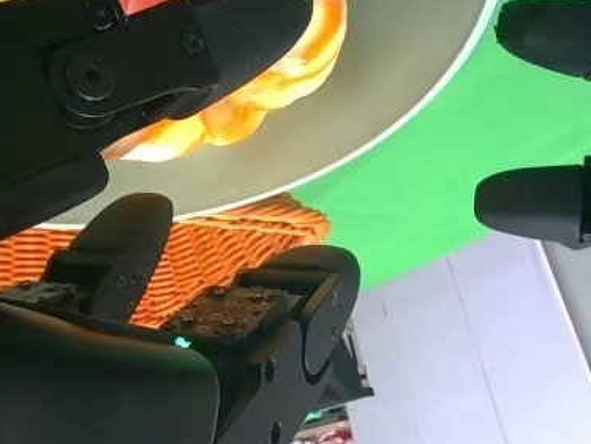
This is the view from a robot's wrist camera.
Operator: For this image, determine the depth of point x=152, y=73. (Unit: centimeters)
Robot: 8.6 centimeters
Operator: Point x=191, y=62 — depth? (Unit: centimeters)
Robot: 9.1 centimeters
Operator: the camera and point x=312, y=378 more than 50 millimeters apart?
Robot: yes
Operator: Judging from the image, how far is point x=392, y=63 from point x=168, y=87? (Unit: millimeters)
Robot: 145 millimeters
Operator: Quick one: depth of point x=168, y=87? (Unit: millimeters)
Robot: 87 millimeters
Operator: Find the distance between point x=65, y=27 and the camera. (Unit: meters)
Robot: 0.079 meters
